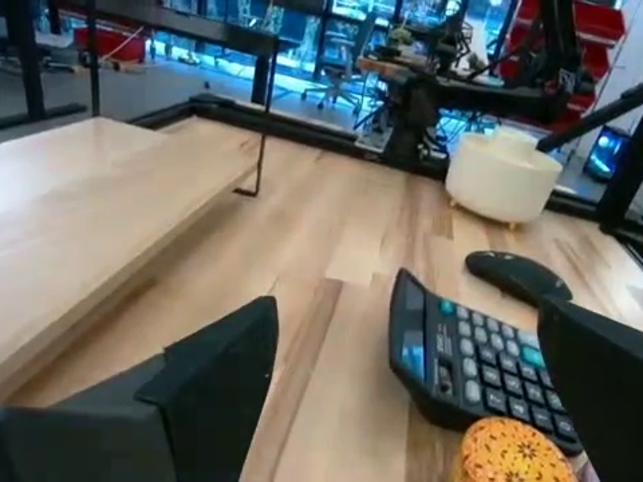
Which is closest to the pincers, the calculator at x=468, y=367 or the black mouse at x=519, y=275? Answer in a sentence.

The calculator is closer.

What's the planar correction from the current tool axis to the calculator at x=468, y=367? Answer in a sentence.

To line the gripper up with the calculator at x=468, y=367 in its own frame, it should move 5.9 cm to the right and 13.4 cm down.

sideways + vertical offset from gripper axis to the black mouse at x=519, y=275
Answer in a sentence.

Shift 15.5 cm to the right and 14.4 cm down.

